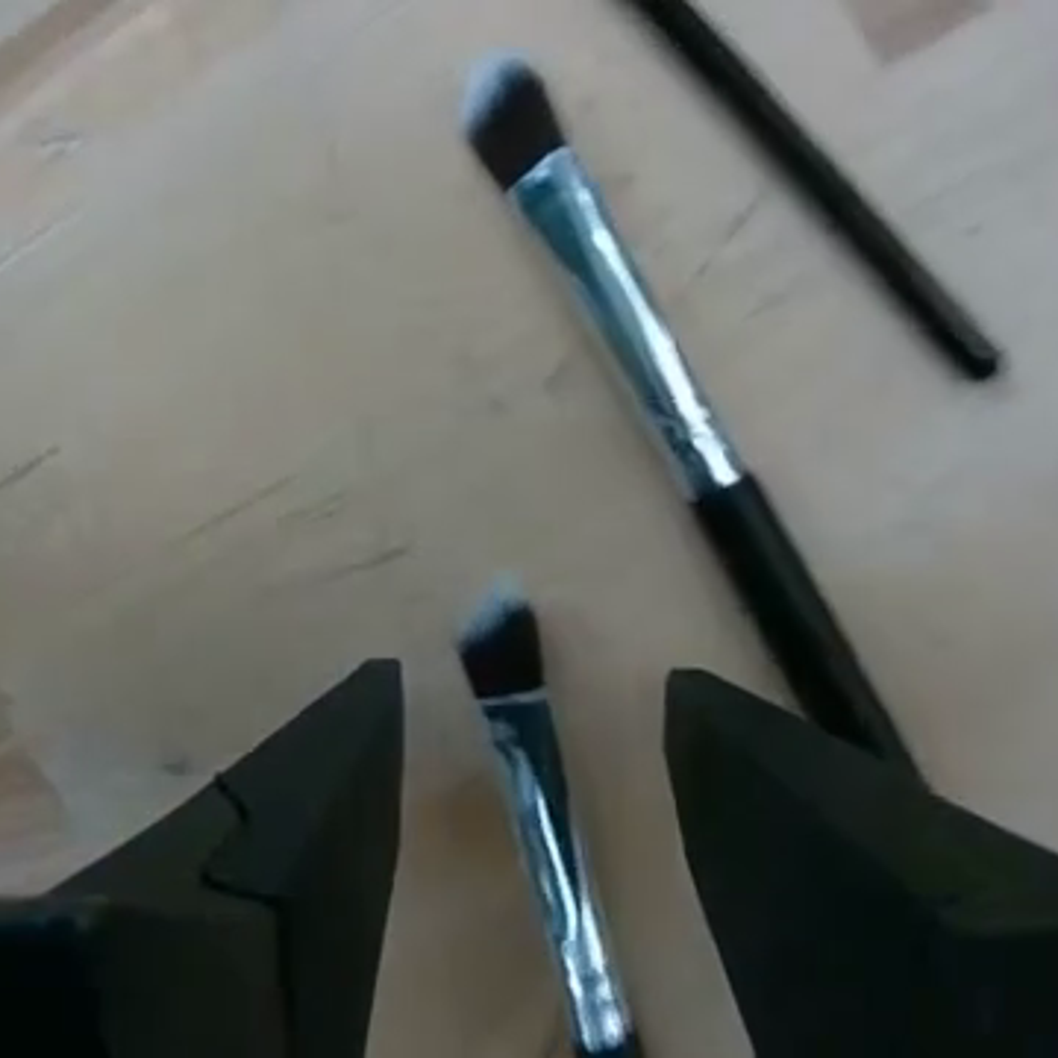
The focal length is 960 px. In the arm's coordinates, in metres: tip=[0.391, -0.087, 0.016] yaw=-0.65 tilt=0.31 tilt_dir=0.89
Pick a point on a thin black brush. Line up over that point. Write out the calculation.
Thin black brush: at (548, 809)
Going straight down, the gripper lands at: (537, 704)
Error right in the picture ~ 0.001 m
Error up in the picture ~ -0.012 m
Picture right, in the arm's axes = (cos(yaw), sin(yaw)) = (cos(-0.65), sin(-0.65)) = (0.796, -0.605)
Picture up, in the arm's axes = (-sin(yaw), cos(yaw)) = (0.605, 0.796)
Move = error right * picture right + error up * picture up = 0.001 * (0.796, -0.605) + (-0.012) * (0.605, 0.796) = (-0.006, -0.010) m
New position = tip + move = (0.391, -0.087) + (-0.006, -0.010) = (0.385, -0.097) m
Distance to move = sqrt((-0.006)**2 + (-0.010)**2) = 0.012 m
Lined up before the move (within 0.02 m)? 0.012 < 0.02, so yes
